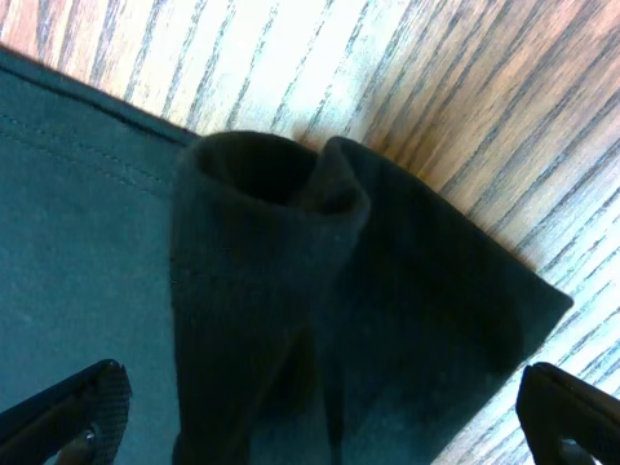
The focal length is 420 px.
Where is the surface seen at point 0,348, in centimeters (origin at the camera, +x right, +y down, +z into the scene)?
(-11.5, 4.3, 15.8)

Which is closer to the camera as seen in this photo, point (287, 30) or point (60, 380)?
point (287, 30)

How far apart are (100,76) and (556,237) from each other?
0.135 meters

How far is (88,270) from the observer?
0.463 ft

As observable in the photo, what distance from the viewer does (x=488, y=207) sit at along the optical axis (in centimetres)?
11.1

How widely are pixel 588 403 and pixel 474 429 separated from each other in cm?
7.0

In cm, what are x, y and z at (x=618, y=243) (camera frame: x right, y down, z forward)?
(8.1, 0.3, 10.7)

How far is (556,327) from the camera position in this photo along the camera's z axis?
117 millimetres

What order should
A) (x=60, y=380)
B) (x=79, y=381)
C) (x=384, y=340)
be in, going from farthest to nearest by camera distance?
1. (x=60, y=380)
2. (x=384, y=340)
3. (x=79, y=381)

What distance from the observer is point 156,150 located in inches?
4.90

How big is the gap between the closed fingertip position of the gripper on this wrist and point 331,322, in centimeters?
3.2

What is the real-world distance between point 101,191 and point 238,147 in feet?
0.181

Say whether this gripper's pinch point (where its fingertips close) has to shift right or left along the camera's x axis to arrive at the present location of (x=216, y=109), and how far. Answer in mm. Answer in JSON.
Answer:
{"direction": "left", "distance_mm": 29}

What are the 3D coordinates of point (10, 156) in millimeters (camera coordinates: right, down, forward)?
(-95, -24, 134)

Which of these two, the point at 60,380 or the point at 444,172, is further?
the point at 60,380

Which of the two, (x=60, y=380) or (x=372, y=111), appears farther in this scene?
(x=60, y=380)

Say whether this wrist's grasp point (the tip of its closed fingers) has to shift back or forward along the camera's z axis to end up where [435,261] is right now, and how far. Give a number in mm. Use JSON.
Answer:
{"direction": "forward", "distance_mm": 20}

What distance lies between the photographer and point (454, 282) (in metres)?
0.116

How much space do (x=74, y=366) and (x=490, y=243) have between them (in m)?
0.148

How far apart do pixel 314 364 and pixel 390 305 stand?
3.0 cm

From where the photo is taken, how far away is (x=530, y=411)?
9.0 cm

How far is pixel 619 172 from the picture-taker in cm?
10.2

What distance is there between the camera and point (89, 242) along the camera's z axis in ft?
0.453

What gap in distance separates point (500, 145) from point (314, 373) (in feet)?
0.275

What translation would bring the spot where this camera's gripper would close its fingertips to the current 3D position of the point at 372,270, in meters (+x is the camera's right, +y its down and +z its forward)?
(0.015, -0.024, 0.024)

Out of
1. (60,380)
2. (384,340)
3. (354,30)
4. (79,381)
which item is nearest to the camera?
(79,381)

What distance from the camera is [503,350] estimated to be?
0.388 feet
